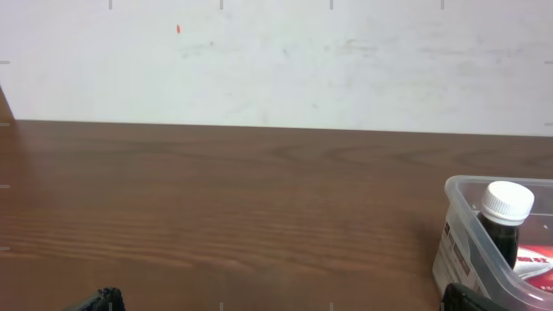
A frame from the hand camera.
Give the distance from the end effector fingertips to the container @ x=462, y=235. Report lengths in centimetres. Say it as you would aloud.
Twenty-two centimetres
